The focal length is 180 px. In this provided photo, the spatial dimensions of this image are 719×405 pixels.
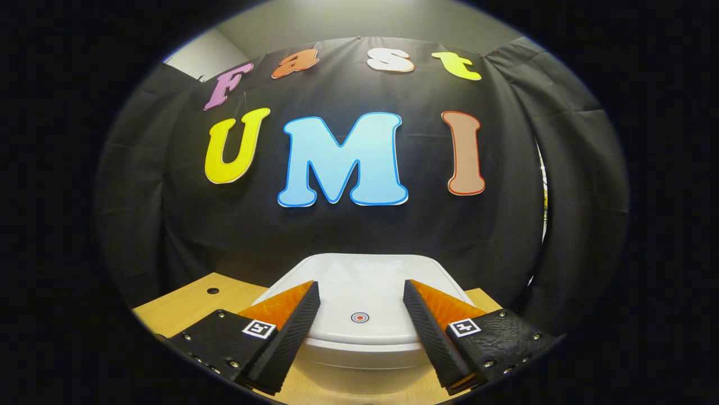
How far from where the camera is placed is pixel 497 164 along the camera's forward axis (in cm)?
45.0

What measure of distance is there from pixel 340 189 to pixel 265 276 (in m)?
0.433

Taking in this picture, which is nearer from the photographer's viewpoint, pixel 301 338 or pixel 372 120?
pixel 301 338

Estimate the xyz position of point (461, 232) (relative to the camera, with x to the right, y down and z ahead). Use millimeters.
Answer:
(303, 86, 480)

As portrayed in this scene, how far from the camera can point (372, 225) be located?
46.3 centimetres

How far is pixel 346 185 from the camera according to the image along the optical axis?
0.440 metres

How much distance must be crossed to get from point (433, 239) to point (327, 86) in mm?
637

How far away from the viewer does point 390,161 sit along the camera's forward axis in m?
0.431

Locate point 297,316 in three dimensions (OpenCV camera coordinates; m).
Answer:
(-0.040, 0.077, 0.087)

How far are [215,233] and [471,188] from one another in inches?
34.63

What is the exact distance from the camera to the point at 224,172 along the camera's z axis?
0.460m

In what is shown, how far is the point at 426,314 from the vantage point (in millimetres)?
87

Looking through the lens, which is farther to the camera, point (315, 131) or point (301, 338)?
point (315, 131)

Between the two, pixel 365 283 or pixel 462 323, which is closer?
pixel 462 323

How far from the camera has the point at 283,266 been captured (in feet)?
1.635

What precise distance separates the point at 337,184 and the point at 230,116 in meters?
0.565

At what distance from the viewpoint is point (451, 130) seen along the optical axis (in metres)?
0.433

